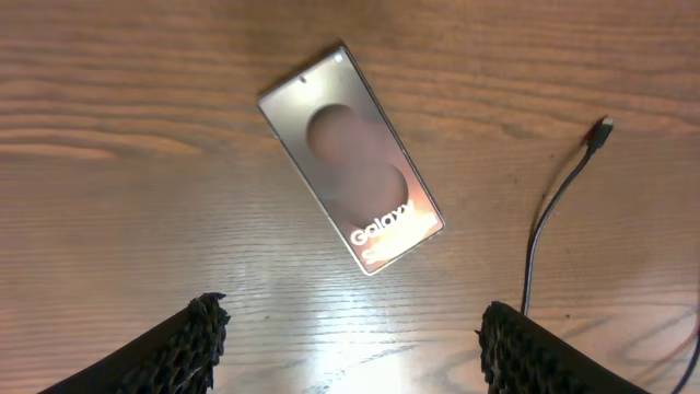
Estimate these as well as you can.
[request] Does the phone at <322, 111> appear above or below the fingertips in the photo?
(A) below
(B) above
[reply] B
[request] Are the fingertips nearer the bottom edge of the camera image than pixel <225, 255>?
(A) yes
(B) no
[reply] A
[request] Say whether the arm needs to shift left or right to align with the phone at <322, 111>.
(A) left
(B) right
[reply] A
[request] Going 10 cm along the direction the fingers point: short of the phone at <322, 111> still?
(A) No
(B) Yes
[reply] B
